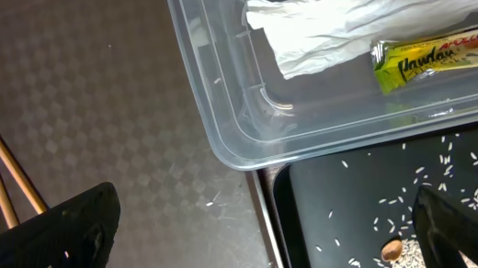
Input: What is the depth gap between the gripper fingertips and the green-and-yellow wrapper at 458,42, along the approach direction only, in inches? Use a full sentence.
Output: Ignoring sideways offset, the green-and-yellow wrapper at 458,42 is ahead of the fingertips along the gripper's pointing direction by 5.3 inches.
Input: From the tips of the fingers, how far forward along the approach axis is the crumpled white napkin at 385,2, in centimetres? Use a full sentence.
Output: The axial distance from the jaws to the crumpled white napkin at 385,2 is 15.6 centimetres.
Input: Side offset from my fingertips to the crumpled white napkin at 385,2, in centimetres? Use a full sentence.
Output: I need to move sideways to line up with the crumpled white napkin at 385,2, and the move is 8.9 centimetres to the right.
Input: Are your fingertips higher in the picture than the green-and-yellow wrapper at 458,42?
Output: No.
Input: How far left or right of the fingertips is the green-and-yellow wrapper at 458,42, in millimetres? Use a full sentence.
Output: To line the gripper up with the green-and-yellow wrapper at 458,42, it needs to move 137 millimetres to the right.
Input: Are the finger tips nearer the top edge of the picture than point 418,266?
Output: Yes.
